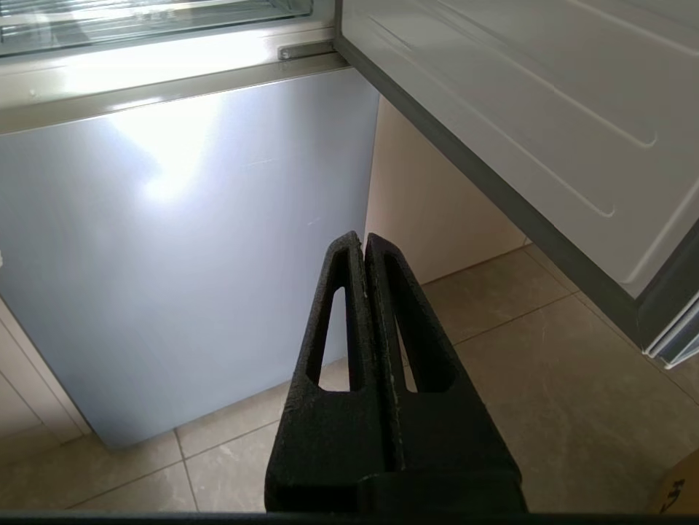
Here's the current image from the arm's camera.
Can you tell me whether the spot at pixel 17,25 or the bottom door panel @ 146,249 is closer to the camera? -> The spot at pixel 17,25 is in front.
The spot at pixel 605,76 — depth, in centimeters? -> The depth is 35.4 centimeters.
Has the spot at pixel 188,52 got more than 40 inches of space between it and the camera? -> no
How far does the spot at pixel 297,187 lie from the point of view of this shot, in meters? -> About 0.761 meters.
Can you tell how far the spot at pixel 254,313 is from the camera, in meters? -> The depth is 0.903 meters.
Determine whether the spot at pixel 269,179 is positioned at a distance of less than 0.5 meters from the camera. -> no
